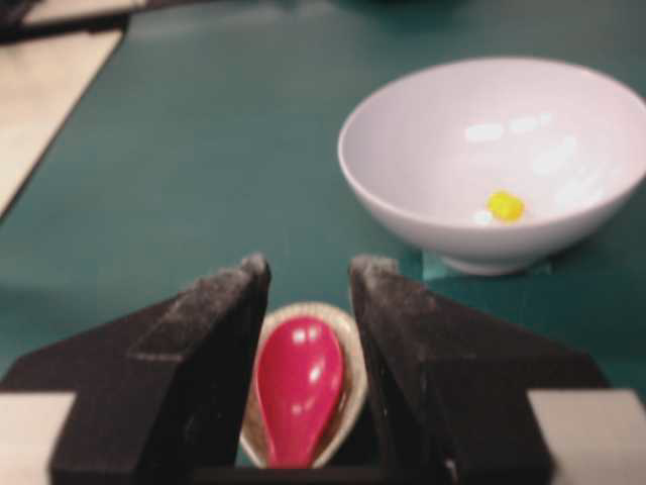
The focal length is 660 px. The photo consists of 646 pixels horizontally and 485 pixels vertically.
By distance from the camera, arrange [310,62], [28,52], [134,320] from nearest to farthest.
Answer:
[134,320] → [310,62] → [28,52]

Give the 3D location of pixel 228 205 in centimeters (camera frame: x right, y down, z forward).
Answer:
(-6.1, -3.1, 44.3)

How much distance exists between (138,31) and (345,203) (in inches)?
16.08

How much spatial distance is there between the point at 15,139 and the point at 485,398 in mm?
560

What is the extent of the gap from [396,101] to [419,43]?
0.214m

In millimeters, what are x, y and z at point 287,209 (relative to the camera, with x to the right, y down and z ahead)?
(-21, -28, 430)

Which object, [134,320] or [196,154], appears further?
[196,154]

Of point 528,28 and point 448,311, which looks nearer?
point 448,311

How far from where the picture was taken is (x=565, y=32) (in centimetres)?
55.2

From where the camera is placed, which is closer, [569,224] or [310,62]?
[569,224]

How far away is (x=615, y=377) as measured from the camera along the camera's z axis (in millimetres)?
292

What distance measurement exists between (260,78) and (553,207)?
0.314 meters

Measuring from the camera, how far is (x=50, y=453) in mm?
71

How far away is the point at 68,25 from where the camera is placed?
70.9 cm

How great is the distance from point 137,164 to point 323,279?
0.679ft

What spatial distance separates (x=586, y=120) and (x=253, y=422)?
9.51 inches

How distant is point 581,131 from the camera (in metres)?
0.363

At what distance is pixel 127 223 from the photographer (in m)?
0.444

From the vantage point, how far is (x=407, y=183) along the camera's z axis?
0.383 meters

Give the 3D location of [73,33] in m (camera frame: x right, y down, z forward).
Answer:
(-0.268, -0.238, 0.714)

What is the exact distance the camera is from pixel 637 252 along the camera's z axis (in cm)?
35.0

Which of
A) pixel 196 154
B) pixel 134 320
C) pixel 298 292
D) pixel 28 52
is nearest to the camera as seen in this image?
pixel 134 320

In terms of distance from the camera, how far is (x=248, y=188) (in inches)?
17.91
